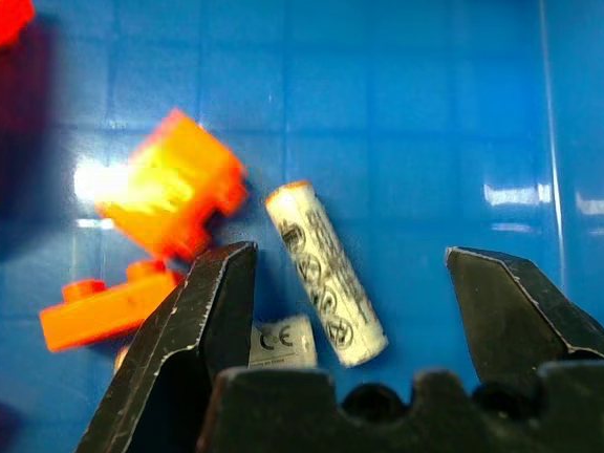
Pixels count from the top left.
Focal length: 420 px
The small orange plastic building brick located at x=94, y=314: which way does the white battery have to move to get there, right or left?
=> Left
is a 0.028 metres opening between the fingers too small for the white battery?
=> No
